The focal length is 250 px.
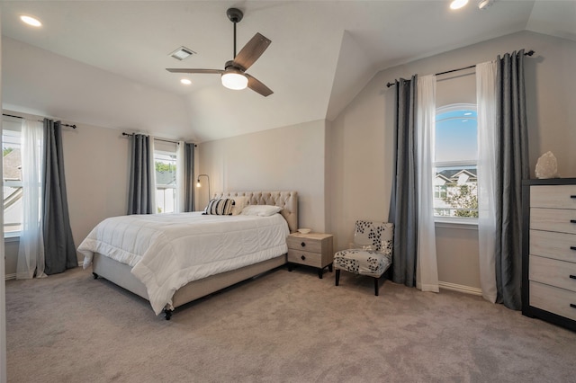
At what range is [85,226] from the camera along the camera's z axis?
14.4 ft

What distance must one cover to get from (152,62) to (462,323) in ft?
16.2

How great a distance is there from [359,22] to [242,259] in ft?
10.3

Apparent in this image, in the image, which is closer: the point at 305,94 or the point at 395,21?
the point at 395,21

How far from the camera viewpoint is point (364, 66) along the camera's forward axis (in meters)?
3.67

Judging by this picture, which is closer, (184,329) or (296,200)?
(184,329)

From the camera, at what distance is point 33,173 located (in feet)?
12.6

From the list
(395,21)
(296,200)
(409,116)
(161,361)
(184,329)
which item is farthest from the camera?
(296,200)

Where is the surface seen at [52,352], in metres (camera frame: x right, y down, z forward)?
(-1.91, 1.31, 2.04)

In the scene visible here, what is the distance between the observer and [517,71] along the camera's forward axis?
9.20 ft

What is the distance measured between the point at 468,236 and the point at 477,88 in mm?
1829

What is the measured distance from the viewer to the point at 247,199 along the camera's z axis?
4.84 m

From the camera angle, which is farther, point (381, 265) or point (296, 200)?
point (296, 200)

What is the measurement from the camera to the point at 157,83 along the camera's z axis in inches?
170

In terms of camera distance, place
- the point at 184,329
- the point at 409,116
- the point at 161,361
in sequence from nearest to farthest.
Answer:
the point at 161,361, the point at 184,329, the point at 409,116

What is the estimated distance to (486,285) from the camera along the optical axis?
2.96 meters

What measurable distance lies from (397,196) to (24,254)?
5.43 m

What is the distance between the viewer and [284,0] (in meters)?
2.53

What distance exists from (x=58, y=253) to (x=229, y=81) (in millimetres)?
3923

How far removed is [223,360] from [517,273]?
3.16 meters

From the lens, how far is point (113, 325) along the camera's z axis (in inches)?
96.0

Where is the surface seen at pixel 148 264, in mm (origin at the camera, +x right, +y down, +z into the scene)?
(-1398, 737, 2535)

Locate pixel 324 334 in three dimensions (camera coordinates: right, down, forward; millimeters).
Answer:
(328, 1292, 2270)
